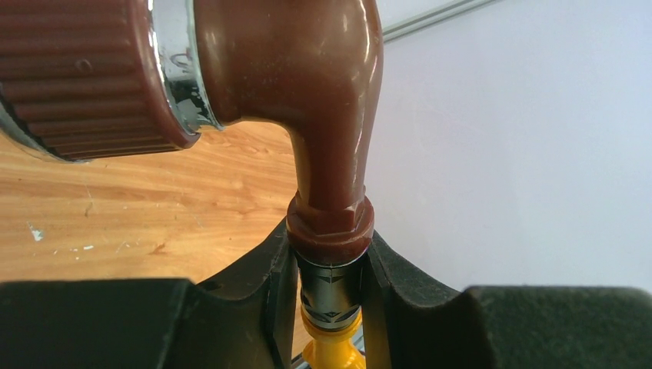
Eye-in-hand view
Checking: how far is the point at (547, 110) from the brown faucet at (330, 115)? Answer in a sentence.

The point at (547, 110) and the brown faucet at (330, 115) are 82.6 cm apart.

Distance, the point at (200, 38) to the point at (174, 164)? Answer in a sentence.

As the crow flies, the point at (200, 38) to the point at (174, 164) is 39.9 cm.

In terms of distance to the camera, which is greater: the point at (200, 38) or the point at (400, 223)? Answer in a sentence.

When the point at (200, 38) and the point at (400, 223) are compared by camera distance, the farther is the point at (400, 223).

